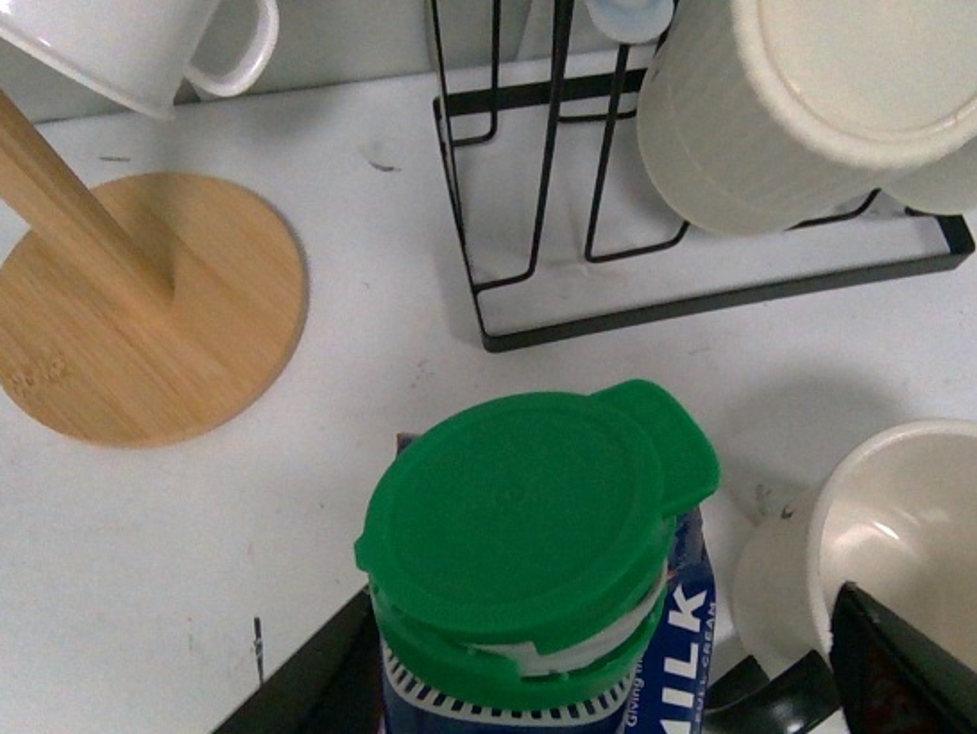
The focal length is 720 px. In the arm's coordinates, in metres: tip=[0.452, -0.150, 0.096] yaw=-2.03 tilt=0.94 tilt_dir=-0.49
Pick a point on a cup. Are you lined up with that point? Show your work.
Cup: at (126, 45)
Where the gripper would land if lowered vertically: (595, 587)
Error right in the picture: about -0.116 m
Error up in the picture: about 0.147 m
Picture right, in the arm's axes = (cos(yaw), sin(yaw)) = (cos(-2.03), sin(-2.03)) = (-0.443, -0.896)
Picture up, in the arm's axes = (-sin(yaw), cos(yaw)) = (0.896, -0.443)
Move = error right * picture right + error up * picture up = -0.116 * (-0.443, -0.896) + 0.147 * (0.896, -0.443) = (0.183, 0.039) m
Goal = tip + move = (0.452, -0.150) + (0.183, 0.039) = (0.635, -0.111) m
Distance to move = sqrt(0.183^2 + 0.039^2) = 0.187 m
Lined up (within 0.02 m)? 0.187 >= 0.02, so no
